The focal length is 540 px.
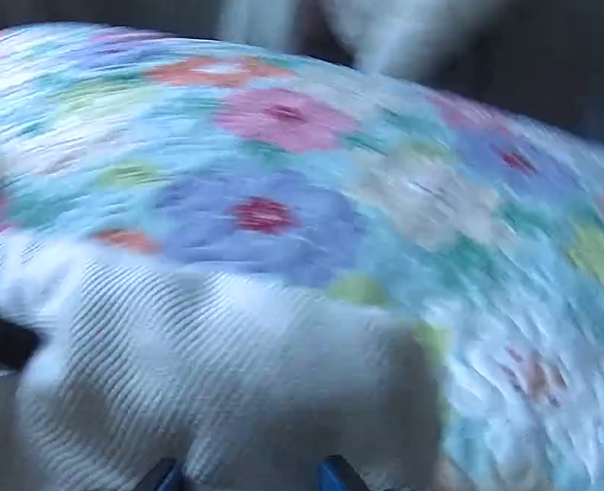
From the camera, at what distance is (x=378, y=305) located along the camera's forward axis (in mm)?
348

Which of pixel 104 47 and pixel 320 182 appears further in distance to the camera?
pixel 104 47

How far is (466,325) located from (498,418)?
0.08m

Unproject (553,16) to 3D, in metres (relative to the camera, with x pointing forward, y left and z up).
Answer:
(0.915, -0.475, 0.449)

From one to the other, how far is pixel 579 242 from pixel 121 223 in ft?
1.27

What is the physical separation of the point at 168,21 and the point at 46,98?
0.91 m

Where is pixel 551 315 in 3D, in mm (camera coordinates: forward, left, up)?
(365, -178, -43)

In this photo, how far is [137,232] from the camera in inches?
14.86

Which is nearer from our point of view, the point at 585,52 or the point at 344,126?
the point at 344,126

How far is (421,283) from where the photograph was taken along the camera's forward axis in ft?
1.23

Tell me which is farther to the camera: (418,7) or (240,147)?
(418,7)

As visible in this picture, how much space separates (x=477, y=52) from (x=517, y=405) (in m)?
0.90

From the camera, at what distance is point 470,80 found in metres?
1.05

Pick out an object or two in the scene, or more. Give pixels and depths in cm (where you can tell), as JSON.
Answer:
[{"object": "white garment", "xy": [183, 351]}, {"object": "quilt", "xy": [516, 247], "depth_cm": 43.7}]

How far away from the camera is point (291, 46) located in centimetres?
104.0

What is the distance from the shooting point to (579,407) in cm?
29.4

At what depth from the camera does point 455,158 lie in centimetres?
57.4

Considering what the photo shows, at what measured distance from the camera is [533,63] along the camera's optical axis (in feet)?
3.20
